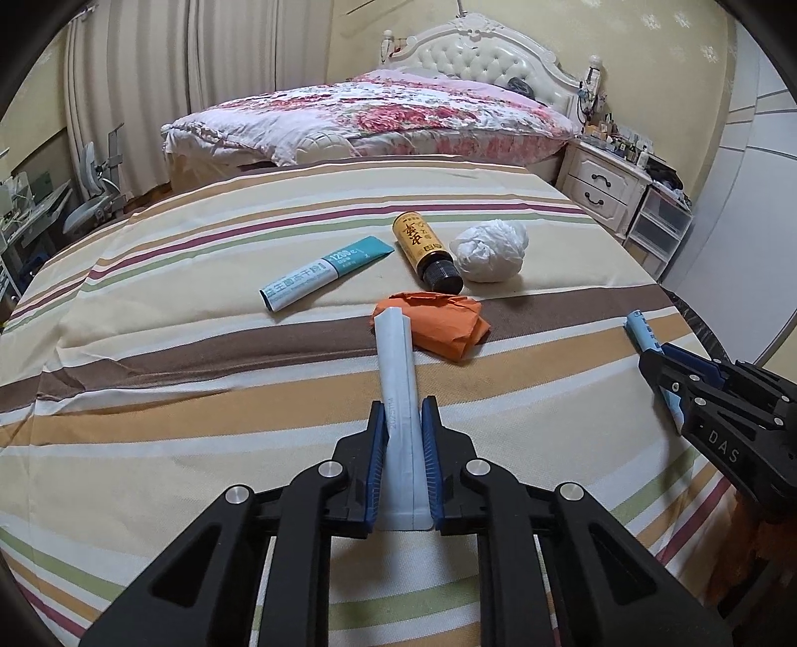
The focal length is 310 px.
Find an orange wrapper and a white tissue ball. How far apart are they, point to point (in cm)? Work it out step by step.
Orange wrapper: pixel (447, 324), depth ≈ 14.8 cm
White tissue ball: pixel (488, 252), depth ≈ 16.8 cm
Difference in the image plane ≈ 5.1 cm
Depth difference = 16.8 − 14.8 = 2.0 cm
Distance = √(difference in the image plane² + depth difference²) = √(5.1² + 2.0²) = 5.5 cm
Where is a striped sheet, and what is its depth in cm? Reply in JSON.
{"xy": [153, 385], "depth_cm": 12.1}
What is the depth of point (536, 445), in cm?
12.2
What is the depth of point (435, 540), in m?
0.095
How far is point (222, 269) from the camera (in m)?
0.183
